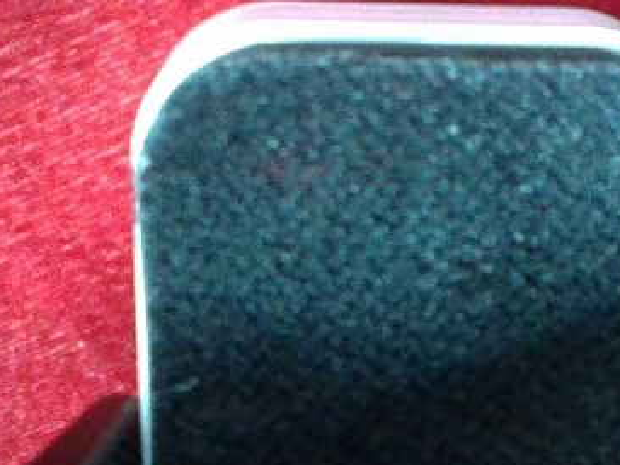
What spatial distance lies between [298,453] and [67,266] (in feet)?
0.182

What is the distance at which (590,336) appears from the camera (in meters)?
0.099

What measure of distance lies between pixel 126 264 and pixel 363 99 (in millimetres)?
60

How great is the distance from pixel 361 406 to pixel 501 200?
24 millimetres

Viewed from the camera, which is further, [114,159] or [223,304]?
[114,159]

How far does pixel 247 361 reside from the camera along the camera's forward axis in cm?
10.1

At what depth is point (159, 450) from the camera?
10.3 centimetres

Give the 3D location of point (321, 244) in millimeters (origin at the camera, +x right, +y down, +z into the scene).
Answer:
(1, 1, 98)

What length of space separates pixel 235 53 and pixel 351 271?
2.3cm

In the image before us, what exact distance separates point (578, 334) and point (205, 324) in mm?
36

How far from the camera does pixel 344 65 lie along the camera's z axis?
95 millimetres

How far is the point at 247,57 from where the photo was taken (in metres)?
0.094

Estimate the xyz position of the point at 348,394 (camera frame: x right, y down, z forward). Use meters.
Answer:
(0.004, 0.016, 0.101)

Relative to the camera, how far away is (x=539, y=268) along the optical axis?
0.322 feet

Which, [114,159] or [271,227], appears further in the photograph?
[114,159]

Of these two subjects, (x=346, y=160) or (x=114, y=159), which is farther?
(x=114, y=159)

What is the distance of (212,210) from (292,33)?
0.019m

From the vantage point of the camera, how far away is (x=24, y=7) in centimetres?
12.8

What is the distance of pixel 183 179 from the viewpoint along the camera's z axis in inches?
3.80

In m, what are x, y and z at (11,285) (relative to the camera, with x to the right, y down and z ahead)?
(-0.041, 0.007, 0.146)

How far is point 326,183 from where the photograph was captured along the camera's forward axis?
97 mm
